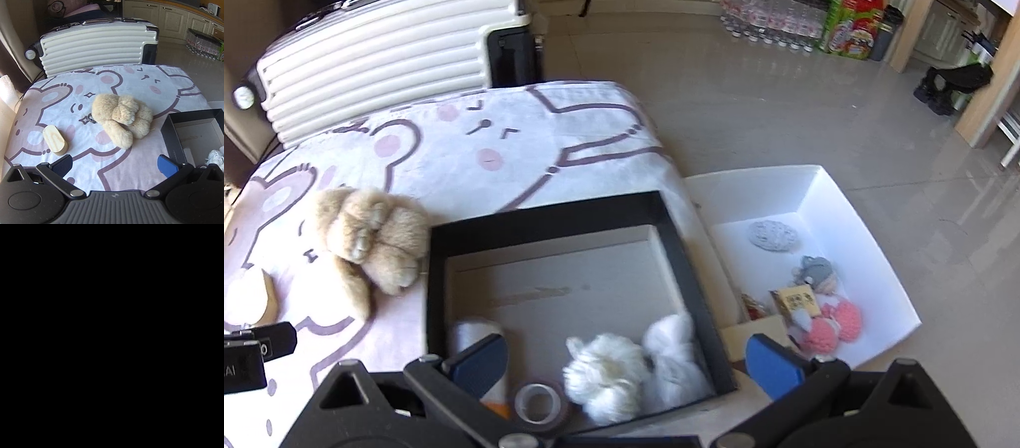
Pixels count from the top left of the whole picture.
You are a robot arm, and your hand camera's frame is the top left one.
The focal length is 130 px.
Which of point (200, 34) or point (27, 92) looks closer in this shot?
point (27, 92)

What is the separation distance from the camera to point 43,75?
0.56 metres

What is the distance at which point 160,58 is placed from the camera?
0.94m

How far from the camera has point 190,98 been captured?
396mm

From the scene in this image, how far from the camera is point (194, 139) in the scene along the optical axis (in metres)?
0.29

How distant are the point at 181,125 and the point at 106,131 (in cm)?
20.5

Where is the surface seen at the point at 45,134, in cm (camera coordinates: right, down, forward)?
(-17.8, 5.6, 30.9)

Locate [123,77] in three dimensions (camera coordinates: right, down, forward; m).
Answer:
(0.040, -0.128, 0.467)

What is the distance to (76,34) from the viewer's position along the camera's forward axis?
1.297 ft

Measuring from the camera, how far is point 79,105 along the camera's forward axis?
0.39 meters

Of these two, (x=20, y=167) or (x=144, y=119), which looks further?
(x=144, y=119)

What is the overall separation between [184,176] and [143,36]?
0.50 m

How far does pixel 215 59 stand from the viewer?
1057 millimetres

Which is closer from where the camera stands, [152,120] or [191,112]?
[191,112]

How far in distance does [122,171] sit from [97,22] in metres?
0.50

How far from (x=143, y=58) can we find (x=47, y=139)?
473mm

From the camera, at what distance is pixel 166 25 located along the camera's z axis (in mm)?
1058
